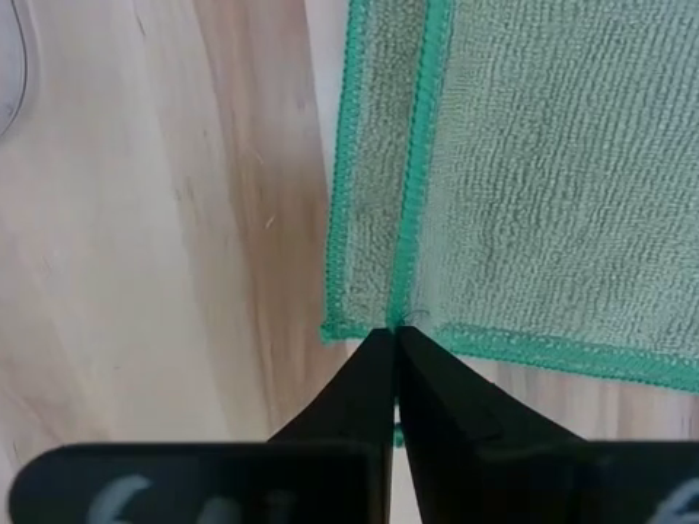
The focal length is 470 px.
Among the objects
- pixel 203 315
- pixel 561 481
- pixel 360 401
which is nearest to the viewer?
pixel 561 481

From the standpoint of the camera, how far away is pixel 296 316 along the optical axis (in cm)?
13.6

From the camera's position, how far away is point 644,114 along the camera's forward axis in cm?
11.0

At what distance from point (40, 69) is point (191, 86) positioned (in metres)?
0.041

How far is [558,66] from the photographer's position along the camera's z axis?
0.109m

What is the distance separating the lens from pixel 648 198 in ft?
0.378

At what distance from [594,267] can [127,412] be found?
0.149 meters

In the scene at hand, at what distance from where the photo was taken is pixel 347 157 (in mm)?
120

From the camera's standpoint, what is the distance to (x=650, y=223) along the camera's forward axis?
4.60 inches

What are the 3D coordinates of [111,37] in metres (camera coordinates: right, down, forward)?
(-0.060, -0.056, 0.118)

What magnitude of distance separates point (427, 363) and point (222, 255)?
0.073 m

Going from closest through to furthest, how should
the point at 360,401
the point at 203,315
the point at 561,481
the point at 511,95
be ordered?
the point at 561,481 → the point at 360,401 → the point at 511,95 → the point at 203,315

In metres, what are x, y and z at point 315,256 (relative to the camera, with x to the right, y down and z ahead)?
(-0.009, -0.001, 0.130)

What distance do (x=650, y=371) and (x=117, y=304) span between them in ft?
0.505

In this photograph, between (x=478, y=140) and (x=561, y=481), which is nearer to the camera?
(x=561, y=481)

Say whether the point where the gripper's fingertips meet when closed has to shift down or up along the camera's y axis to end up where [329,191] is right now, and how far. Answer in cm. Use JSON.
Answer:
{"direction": "up", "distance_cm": 3.9}

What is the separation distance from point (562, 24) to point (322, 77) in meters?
0.056

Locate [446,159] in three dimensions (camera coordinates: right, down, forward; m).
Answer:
(0.024, -0.025, 0.118)

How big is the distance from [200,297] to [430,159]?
76 mm

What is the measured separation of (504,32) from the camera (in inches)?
4.24

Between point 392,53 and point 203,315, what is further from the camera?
point 203,315

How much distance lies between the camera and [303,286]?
133mm

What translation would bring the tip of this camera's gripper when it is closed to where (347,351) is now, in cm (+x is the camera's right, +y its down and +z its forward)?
(-1.0, 0.6, 2.9)

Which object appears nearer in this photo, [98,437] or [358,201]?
[358,201]

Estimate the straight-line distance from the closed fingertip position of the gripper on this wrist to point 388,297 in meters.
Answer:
0.023

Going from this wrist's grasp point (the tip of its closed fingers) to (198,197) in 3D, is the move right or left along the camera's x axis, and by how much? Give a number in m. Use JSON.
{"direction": "left", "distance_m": 0.051}

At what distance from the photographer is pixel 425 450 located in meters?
0.077
